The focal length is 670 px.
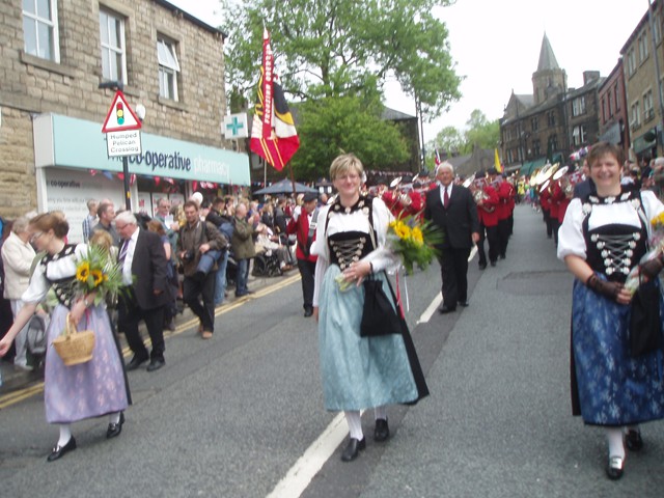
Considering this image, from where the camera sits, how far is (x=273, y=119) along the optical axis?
48.2 ft

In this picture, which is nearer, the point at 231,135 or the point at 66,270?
the point at 66,270

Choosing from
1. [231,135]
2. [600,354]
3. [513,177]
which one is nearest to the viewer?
[600,354]

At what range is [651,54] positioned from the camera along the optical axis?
3553cm

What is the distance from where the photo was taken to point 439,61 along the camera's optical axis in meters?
43.3

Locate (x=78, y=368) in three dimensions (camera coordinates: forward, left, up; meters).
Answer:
(4.90, 1.86, -0.88)

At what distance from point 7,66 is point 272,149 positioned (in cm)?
540

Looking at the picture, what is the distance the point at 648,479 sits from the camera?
3648 mm

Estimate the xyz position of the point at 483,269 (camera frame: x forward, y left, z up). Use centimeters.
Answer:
(1371, -312, -41)

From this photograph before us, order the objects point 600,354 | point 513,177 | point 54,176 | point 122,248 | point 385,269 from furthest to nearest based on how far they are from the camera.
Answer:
point 513,177 → point 54,176 → point 122,248 → point 385,269 → point 600,354

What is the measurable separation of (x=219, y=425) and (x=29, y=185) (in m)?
10.1

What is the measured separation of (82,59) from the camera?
49.1 ft

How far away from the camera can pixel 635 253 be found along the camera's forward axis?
3842 millimetres

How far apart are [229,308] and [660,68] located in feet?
102

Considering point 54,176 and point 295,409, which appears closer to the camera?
point 295,409

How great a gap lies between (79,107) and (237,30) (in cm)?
2857

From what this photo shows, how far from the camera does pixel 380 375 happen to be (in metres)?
4.45

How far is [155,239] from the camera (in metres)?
7.36

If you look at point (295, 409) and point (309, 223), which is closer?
point (295, 409)

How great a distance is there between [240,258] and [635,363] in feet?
30.3

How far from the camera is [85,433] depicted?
5344 mm

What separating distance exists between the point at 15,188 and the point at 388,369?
432 inches

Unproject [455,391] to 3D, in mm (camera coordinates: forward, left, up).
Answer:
(5555, -1030, -1185)
